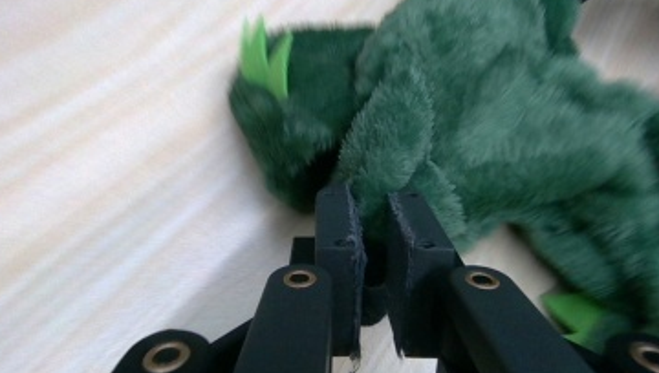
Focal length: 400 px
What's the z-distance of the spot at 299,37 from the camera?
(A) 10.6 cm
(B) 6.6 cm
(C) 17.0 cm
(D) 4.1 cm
(C) 17.0 cm
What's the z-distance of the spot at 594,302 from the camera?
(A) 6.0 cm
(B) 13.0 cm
(B) 13.0 cm
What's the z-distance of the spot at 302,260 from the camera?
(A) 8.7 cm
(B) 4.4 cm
(A) 8.7 cm
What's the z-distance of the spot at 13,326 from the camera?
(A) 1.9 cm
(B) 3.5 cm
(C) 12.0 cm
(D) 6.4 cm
(C) 12.0 cm
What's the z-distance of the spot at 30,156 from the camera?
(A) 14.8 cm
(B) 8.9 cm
(A) 14.8 cm
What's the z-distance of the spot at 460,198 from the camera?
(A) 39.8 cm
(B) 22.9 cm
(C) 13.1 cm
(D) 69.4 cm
(C) 13.1 cm
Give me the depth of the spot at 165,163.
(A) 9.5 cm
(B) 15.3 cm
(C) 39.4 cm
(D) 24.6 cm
(B) 15.3 cm
